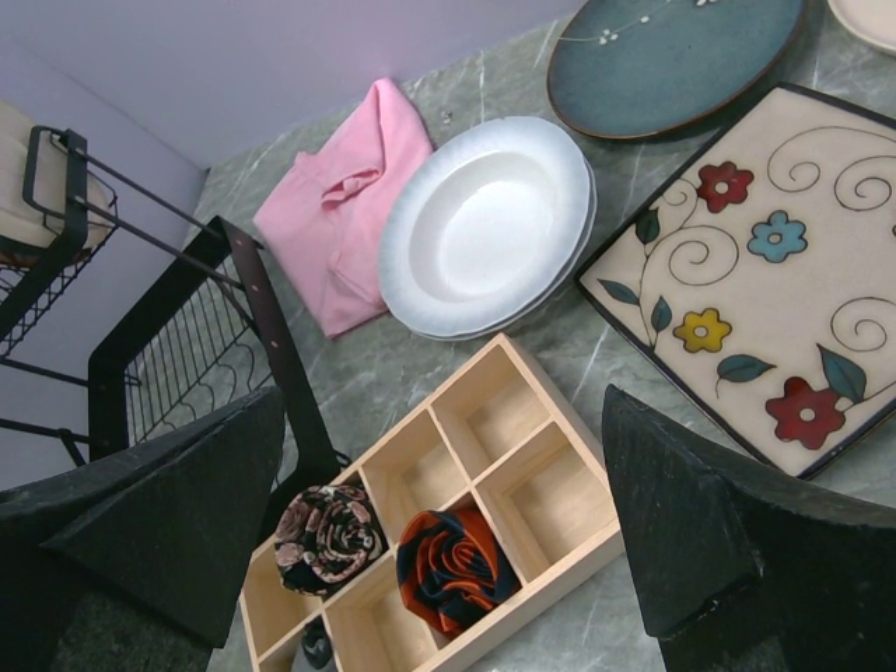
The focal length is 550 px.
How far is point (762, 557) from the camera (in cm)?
6.8
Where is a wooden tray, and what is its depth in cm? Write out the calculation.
Position in the image: (496, 441)
Edge pixels: (351, 467), (503, 638)
Size in pixels = √((503 - 351)² + (638 - 467)²) = 229 px
Physical size ≈ 16.5 cm
Depth = focal length · physical size / size in pixels = 550 · 16.5 / 229 = 39.6 cm
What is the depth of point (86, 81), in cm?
80.8
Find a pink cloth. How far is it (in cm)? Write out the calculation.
Position in the image: (322, 217)
Edge pixels: (291, 279), (430, 149)
Size in pixels = √((430 - 291)² + (279 - 149)²) = 190 px
Physical size ≈ 22.2 cm
Depth = focal length · physical size / size in pixels = 550 · 22.2 / 190 = 64.3 cm
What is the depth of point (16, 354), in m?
0.649
